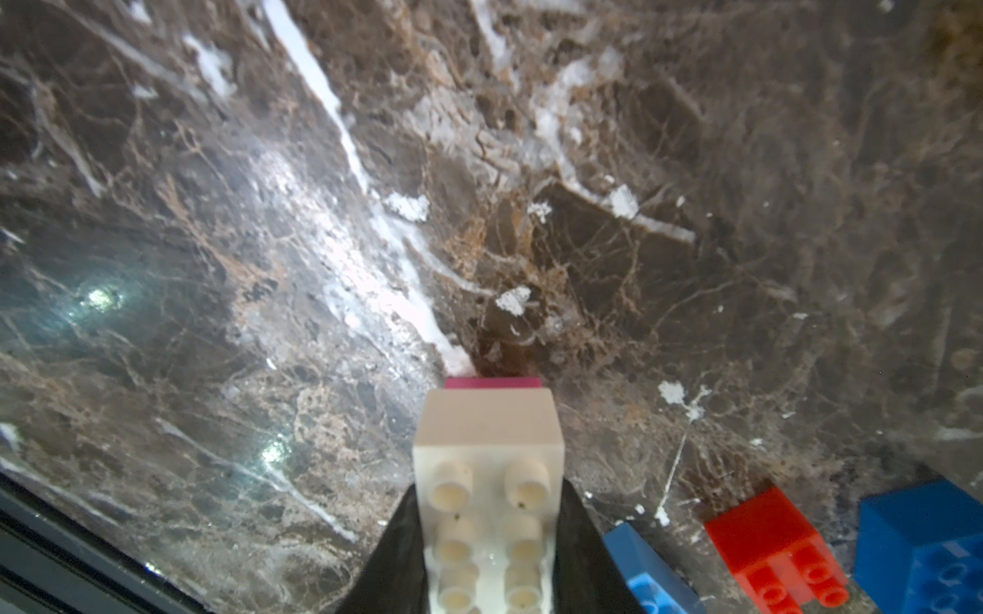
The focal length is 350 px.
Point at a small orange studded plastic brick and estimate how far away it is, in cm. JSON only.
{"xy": [773, 548], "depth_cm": 12.2}
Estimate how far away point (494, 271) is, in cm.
10.1
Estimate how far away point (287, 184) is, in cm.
9.2
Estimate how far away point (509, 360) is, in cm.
11.2
